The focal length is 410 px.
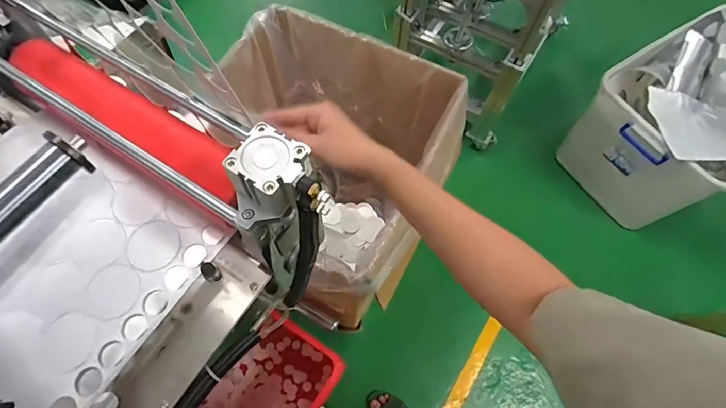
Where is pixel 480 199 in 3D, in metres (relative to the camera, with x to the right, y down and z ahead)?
(0.528, -0.022, 1.901)

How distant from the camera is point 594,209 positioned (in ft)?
5.428

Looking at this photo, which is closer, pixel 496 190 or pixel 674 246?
pixel 674 246

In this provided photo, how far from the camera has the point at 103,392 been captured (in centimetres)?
43.1

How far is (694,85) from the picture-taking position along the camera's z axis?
141.5cm

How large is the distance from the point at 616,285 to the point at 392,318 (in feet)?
3.328

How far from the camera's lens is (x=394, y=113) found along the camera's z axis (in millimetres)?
1135

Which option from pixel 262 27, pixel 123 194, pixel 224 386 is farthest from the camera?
pixel 224 386

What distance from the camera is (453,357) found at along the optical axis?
55.02 inches

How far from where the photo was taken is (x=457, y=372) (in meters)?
1.385

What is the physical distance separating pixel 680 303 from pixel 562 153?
79.6 cm

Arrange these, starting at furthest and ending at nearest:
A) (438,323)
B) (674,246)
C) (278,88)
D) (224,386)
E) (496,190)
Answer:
1. (496,190)
2. (674,246)
3. (438,323)
4. (224,386)
5. (278,88)

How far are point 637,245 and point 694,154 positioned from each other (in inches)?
16.35

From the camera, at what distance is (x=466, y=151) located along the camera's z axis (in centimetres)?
184.9

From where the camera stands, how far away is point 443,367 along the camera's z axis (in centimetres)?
139.3

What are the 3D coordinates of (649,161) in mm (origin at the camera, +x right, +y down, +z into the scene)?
(878, -131, 1316)

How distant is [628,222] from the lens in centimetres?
156.8

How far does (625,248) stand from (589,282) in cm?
24.3

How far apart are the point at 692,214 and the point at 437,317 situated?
90.7cm

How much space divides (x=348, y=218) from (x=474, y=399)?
70.7cm

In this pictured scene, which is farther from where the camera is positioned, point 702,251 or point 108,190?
point 702,251

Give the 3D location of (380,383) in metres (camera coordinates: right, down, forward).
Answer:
(0.055, 0.581, 1.336)

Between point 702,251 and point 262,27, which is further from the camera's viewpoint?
point 702,251
